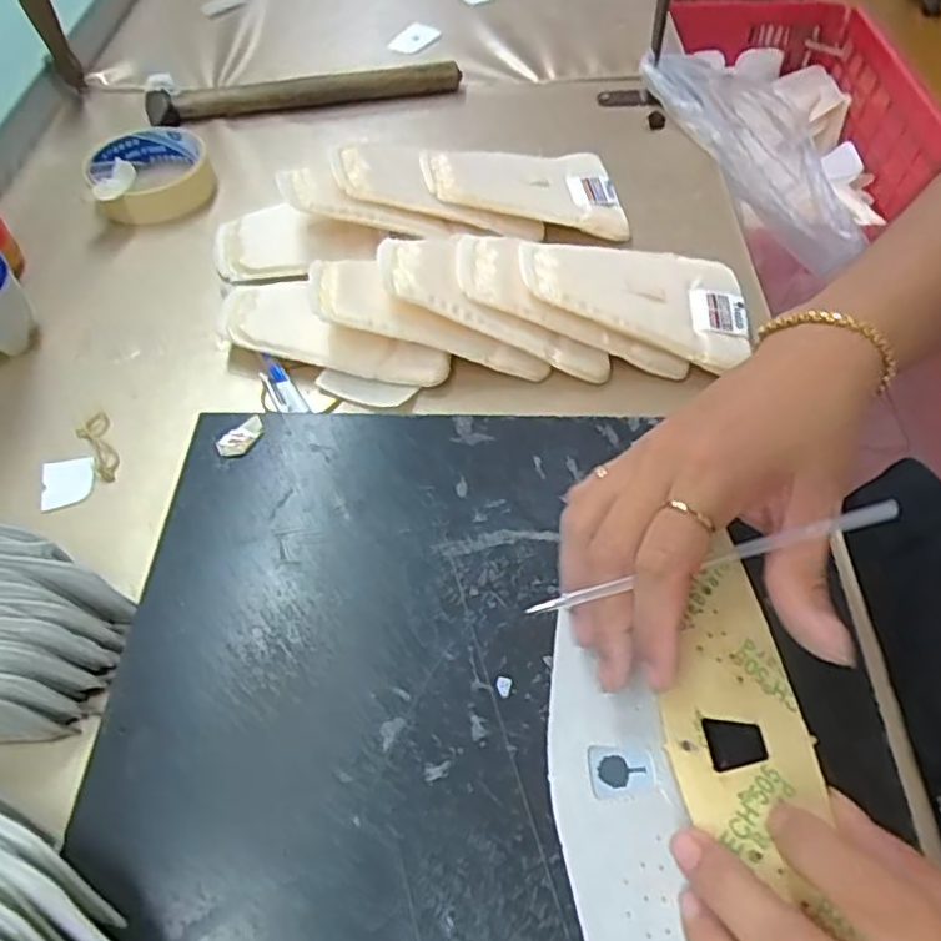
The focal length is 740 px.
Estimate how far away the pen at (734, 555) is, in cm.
25.6
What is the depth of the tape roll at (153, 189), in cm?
53.5
